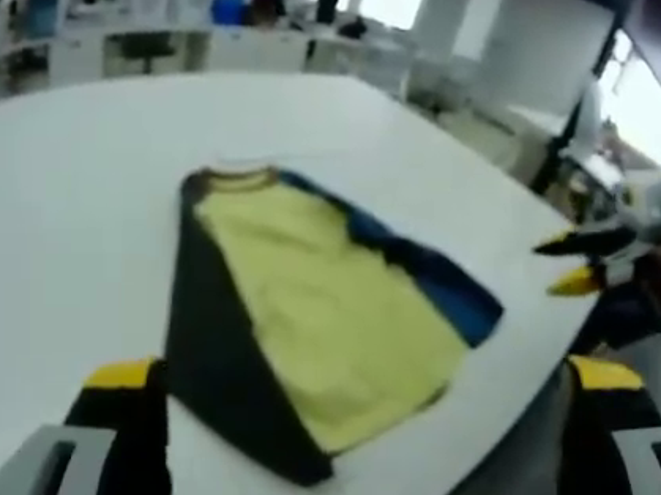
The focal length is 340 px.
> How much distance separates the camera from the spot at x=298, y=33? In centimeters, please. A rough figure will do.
219
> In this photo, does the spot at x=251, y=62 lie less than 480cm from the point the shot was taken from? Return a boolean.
true
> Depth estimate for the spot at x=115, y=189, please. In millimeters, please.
441
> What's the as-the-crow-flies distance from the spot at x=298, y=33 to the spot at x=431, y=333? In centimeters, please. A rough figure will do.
253
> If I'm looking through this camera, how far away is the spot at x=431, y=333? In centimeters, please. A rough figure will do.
38
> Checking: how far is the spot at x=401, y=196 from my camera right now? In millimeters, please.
613
